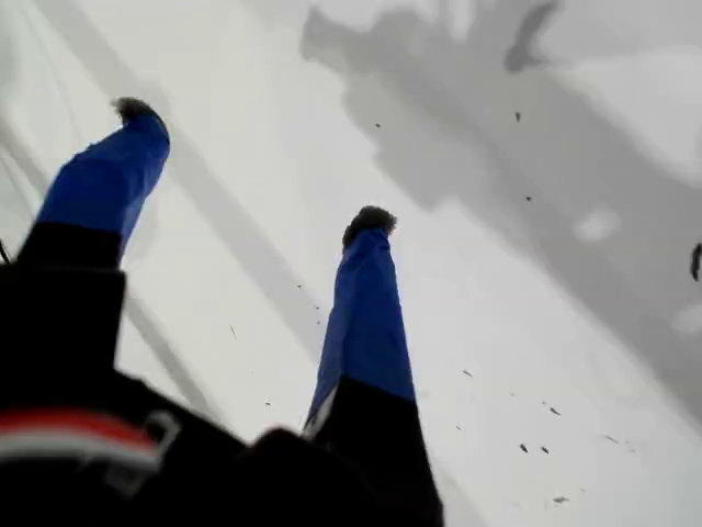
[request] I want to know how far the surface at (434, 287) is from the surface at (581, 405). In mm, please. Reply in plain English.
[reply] The straight-line distance between the surface at (434, 287) and the surface at (581, 405) is 69 mm.
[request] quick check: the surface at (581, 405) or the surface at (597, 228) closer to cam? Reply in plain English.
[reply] Of the surface at (581, 405) and the surface at (597, 228), nearest the camera position is the surface at (597, 228).
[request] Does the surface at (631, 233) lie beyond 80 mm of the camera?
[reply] yep
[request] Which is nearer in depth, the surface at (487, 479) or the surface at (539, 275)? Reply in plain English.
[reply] When the surface at (487, 479) and the surface at (539, 275) are compared by distance to the camera, the closer is the surface at (539, 275).
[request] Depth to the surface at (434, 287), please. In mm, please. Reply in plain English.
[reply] From where the picture was taken, the surface at (434, 287) is about 213 mm away.
